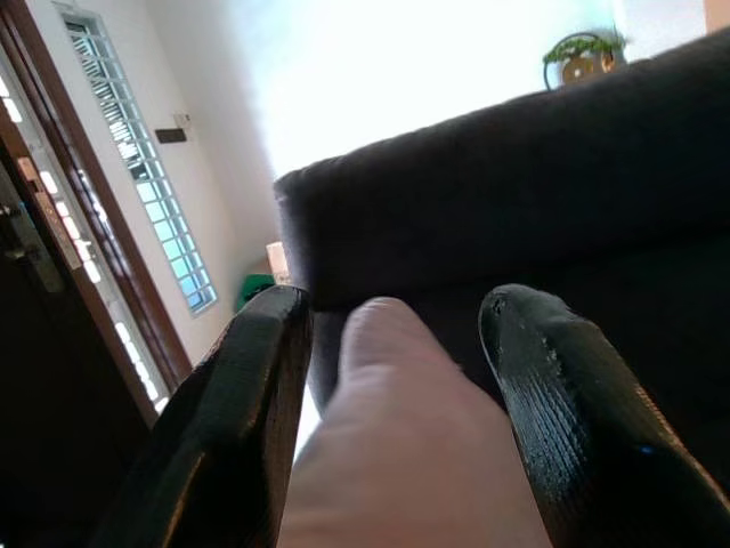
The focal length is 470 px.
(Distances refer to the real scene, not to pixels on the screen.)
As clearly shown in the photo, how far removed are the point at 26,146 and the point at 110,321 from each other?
37.1 cm

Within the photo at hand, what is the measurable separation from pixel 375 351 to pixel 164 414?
0.37 metres

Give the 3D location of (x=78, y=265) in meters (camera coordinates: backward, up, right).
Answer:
(-0.928, 0.006, -0.586)

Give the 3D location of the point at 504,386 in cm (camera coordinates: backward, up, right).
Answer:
(-9.4, -2.4, 2.9)

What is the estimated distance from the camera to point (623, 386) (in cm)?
6.0

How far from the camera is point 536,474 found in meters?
0.07

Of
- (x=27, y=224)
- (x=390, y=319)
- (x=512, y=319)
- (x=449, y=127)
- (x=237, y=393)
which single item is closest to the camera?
(x=237, y=393)

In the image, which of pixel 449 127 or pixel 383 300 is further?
pixel 449 127

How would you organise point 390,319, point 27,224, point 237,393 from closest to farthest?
point 237,393 → point 390,319 → point 27,224

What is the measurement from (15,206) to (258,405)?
1067 millimetres

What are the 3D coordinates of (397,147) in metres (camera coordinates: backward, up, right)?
(-0.622, 0.164, 0.042)

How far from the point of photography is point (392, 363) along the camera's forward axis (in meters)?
0.41

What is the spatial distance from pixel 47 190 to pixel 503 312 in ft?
3.39

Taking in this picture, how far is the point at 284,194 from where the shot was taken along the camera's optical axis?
0.70 m

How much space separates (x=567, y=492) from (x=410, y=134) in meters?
0.61

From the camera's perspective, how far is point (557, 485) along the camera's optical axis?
0.07m

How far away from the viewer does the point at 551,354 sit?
0.07m

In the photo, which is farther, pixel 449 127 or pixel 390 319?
pixel 449 127

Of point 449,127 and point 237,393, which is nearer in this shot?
point 237,393

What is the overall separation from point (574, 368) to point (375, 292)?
562mm

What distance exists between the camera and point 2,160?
83.5 centimetres

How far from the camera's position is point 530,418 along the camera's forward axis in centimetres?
7.8

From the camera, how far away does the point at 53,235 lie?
0.90 meters
